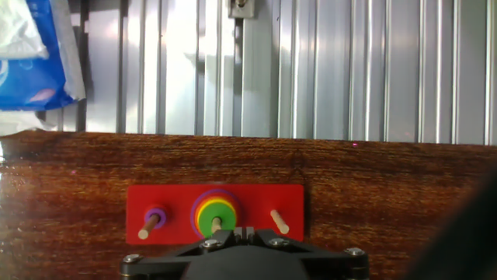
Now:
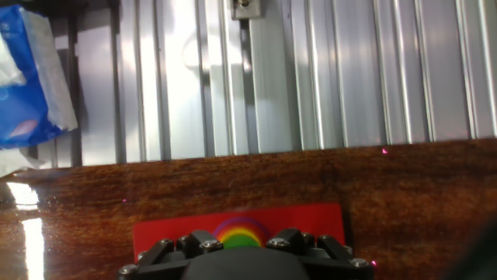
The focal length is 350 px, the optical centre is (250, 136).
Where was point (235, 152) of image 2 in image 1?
[221, 133]
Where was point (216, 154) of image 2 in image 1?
[204, 133]
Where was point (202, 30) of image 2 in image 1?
[201, 23]
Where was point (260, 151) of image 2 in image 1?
[242, 134]
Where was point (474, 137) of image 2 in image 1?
[419, 139]
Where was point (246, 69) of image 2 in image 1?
[237, 63]
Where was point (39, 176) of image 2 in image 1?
[46, 136]
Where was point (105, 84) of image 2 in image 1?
[111, 61]
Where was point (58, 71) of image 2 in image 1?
[74, 48]
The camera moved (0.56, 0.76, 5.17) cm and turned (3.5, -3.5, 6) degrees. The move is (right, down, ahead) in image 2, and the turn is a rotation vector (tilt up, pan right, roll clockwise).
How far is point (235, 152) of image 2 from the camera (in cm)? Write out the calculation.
Same point in image 1: (221, 133)
Lens distortion: small
Corrected for the turn = (221, 133) rotated by (-3.5, 3.5, -6) degrees = (243, 156)
Disparity in x = 243 − 235 = 8 px, too small to triangulate
Depth by eye ≈ 31.3 cm
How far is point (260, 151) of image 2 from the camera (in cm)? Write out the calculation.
Same point in image 1: (242, 134)
Lens distortion: small
Corrected for the turn = (242, 134) rotated by (-3.5, 3.5, -6) degrees = (264, 155)
Disparity in x = 264 − 260 = 4 px, too small to triangulate
Depth by eye ≈ 31.3 cm
